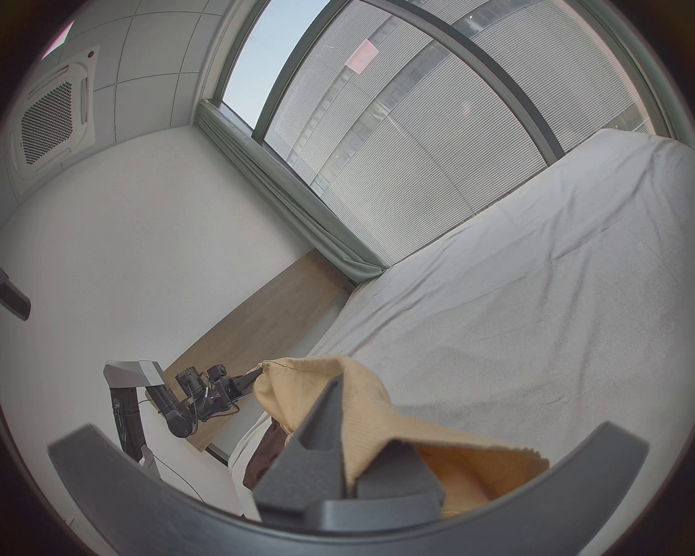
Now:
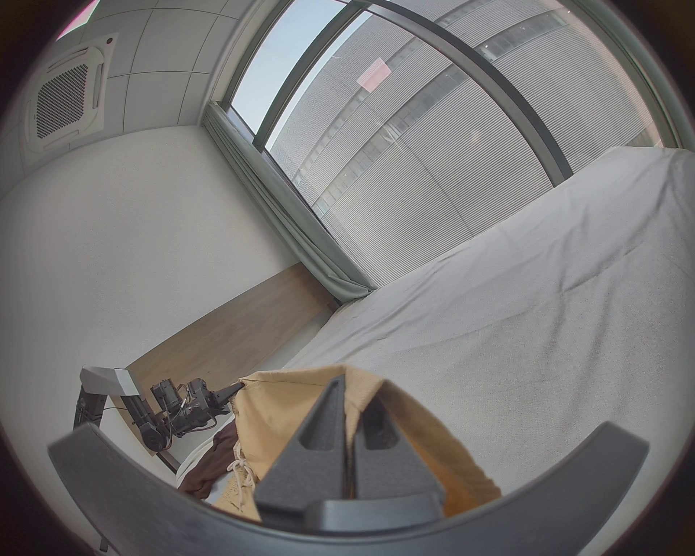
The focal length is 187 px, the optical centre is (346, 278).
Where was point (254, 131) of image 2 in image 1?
[252, 126]
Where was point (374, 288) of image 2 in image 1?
[386, 267]
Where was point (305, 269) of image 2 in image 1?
[320, 254]
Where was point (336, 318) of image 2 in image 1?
[355, 299]
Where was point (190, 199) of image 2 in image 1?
[198, 200]
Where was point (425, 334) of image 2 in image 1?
[447, 300]
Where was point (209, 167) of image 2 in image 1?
[210, 166]
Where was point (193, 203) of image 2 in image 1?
[202, 203]
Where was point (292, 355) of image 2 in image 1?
[318, 336]
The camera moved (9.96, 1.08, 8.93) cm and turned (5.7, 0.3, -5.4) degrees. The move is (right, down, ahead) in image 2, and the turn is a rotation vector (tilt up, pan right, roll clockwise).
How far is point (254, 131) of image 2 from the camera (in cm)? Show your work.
Same point in image 1: (252, 126)
Lens distortion: too large to triangulate
Depth by eye ≈ 140.3 cm
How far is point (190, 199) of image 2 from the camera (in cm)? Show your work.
Same point in image 1: (198, 200)
Lens distortion: too large to triangulate
Depth by eye ≈ 107.9 cm
